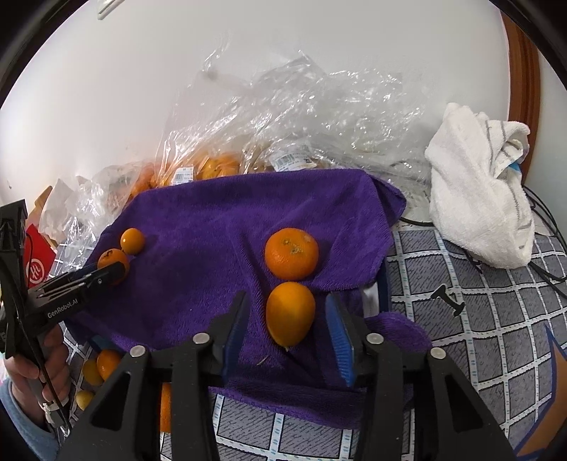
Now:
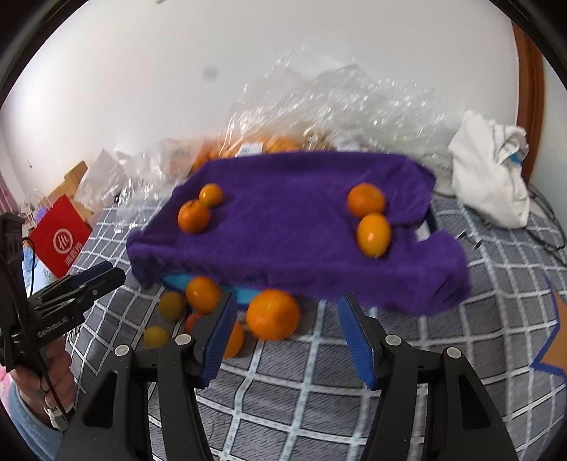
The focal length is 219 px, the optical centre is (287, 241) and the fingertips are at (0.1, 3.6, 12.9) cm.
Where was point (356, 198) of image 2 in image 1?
[273, 252]
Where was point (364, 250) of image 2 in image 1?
[274, 335]
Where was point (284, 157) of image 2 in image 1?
[209, 186]
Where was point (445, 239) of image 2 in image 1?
[398, 323]
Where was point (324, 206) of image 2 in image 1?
[241, 257]
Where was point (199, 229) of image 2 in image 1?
[117, 282]
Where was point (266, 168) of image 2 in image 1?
[192, 201]
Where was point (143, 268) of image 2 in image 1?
[73, 328]
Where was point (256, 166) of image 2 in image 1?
[182, 199]
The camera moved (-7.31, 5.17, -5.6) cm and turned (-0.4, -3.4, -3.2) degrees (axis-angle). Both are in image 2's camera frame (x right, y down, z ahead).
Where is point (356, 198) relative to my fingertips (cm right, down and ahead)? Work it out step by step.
In image 1: (273, 252)
Lens distortion: small
With the camera's turn undone = (273, 252) rotated by (0.4, 3.4, 3.2) degrees = (285, 250)
Disparity in x = 285 - 356 = -71 px
Pixels from centre = 285 - 287 = -2 px
Depth = (focal length * move right - pixels from centre * move ahead) / disparity = (219 * (-7.31) - (-2) * (-5.6)) / (-71) = (-1600.89 - 11.2) / (-71) = -1612.09 / (-71) = 22.7 cm
Right of the camera ~ 7.5 cm
Down from the camera ~ -4.7 cm
From the fingertips = (right, down, depth) - fingertips = (7.5, -4.7, 22.7) - (0.1, 3.6, 12.9) = (7.4, -8.3, 9.8) cm
Would the fingertips close on that exact spot? no
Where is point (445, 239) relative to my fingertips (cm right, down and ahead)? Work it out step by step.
In image 1: (398, 323)
Lens distortion: too large to triangulate
Depth by eye ~ 15.1 cm
Right of the camera ~ 13.4 cm
Down from the camera ~ -0.2 cm
From the fingertips = (right, down, depth) - fingertips = (13.4, -0.2, 15.1) - (0.1, 3.6, 12.9) = (13.3, -3.8, 2.2) cm
Would the fingertips close on that exact spot? no
